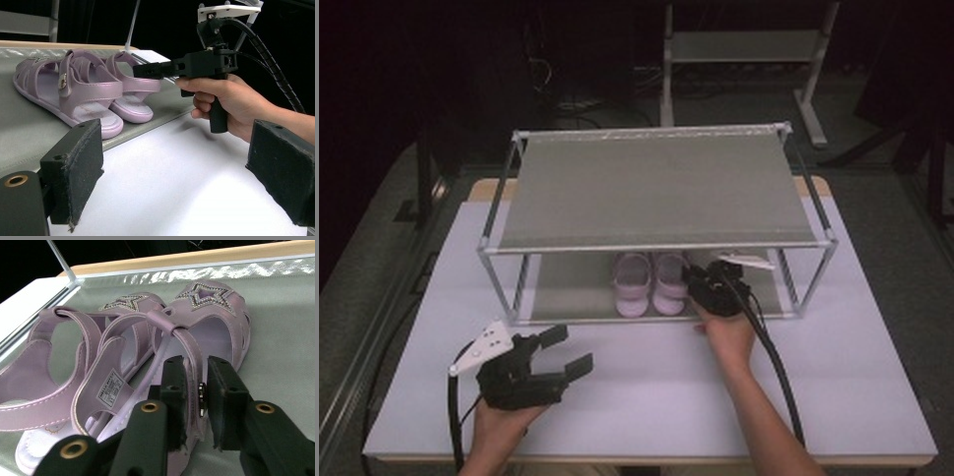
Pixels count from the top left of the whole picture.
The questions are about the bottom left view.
Q1. Can you tell if pixel column 118, row 310 is more than 380 mm away from the camera? Reply YES or NO.
A1. NO

Q2. Could you estimate how far pixel column 18, row 308 is from the camera? In mm, please. Tell me briefly.
A2. Depth: 389 mm.

Q3. between pixel column 280, row 289 and pixel column 272, row 358 which is further from camera
Tell me briefly.
A3. Looks like pixel column 280, row 289.

Q4. Please report the distance between the lens and pixel column 105, row 352. In mm, please. Tell me briefly.
A4. Maybe 108 mm.

Q5. Along the viewing direction, how far away is pixel column 22, row 383? In mm, please. Tell me briefly.
A5. It's roughly 145 mm from the lens.

Q6. distance camera pixel column 210, row 447
In mm, please. Tell me briefly.
A6. 121 mm from the camera.

